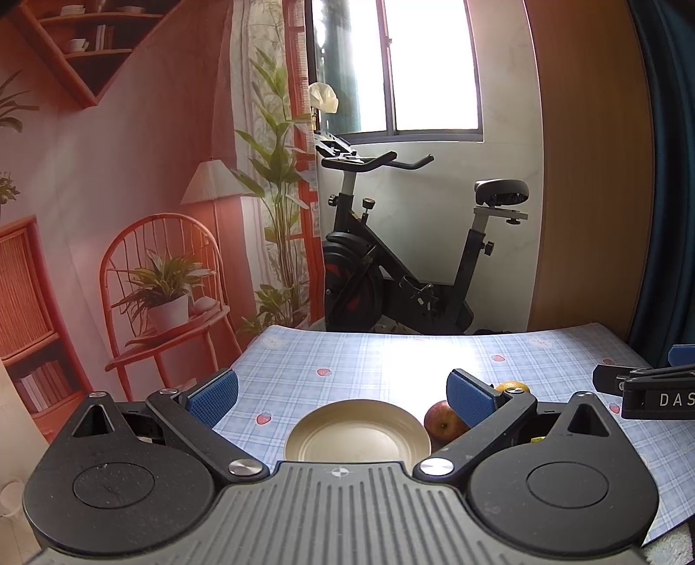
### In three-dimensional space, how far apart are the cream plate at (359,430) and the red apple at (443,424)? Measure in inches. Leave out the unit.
5.0

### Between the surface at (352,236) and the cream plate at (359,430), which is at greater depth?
surface at (352,236)

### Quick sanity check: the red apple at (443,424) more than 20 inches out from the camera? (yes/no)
no

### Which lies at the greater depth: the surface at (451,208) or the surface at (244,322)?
surface at (451,208)

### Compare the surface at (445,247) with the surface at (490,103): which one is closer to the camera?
surface at (490,103)

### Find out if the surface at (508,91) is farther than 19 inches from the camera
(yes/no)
yes

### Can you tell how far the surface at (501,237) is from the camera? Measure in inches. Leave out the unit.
51.6

